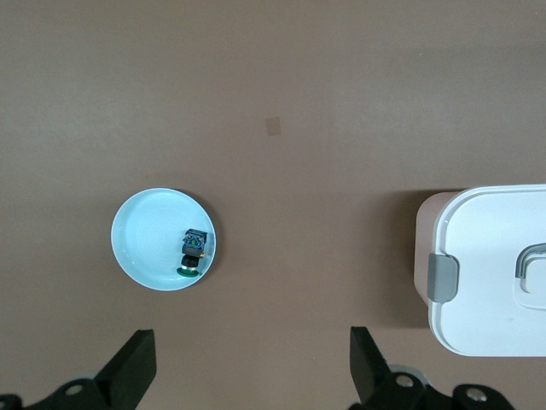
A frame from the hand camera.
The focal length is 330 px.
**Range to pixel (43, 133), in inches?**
Approximately 22.2 inches.

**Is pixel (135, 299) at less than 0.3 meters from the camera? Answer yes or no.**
No.

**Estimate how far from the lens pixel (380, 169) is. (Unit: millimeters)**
Approximately 559 millimeters.

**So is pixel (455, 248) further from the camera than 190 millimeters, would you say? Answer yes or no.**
Yes.

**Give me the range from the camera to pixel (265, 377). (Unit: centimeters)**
Approximately 62.9 centimeters.

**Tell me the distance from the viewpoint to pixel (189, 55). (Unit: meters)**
Approximately 0.537 meters.

